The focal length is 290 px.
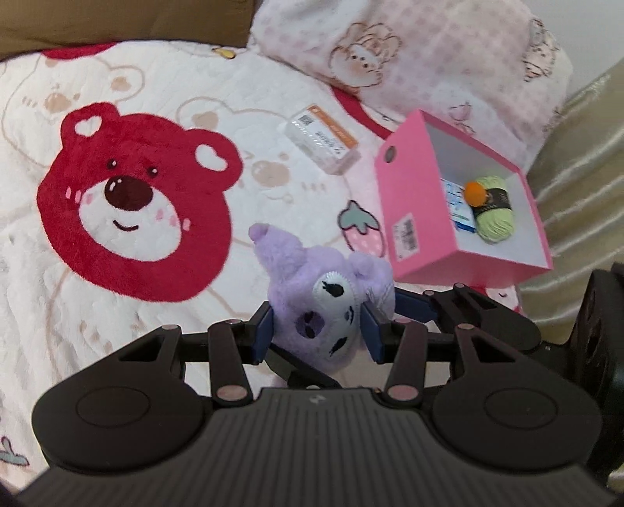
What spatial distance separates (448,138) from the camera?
0.385 metres

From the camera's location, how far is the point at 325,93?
1.409 feet

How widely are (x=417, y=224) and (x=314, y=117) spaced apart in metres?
0.188

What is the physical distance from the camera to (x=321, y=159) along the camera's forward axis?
36.1cm

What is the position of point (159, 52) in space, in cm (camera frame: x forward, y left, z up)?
(31.4, 22.7, 27.4)

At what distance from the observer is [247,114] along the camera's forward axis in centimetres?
35.0

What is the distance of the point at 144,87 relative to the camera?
29.3 cm

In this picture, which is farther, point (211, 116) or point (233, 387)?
point (211, 116)

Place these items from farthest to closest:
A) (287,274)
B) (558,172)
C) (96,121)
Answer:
(558,172) → (96,121) → (287,274)

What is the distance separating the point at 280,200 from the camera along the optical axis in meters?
0.328

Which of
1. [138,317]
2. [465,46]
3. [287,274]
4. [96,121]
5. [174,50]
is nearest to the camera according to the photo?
[287,274]

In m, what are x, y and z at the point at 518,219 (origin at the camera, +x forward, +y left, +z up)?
(0.442, -0.375, 0.038)

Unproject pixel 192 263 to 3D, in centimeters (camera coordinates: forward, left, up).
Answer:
(25.7, 11.5, -2.1)

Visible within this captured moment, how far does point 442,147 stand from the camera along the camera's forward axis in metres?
0.405

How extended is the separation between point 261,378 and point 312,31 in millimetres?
462

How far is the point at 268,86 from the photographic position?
383mm

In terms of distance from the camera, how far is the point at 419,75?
41.1 cm

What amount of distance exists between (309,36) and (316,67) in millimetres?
56

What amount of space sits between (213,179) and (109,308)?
0.173 m

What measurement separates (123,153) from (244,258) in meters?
0.180

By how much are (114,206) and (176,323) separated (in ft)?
0.426

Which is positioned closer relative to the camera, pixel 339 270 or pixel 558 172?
pixel 339 270

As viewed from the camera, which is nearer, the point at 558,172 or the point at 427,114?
the point at 427,114
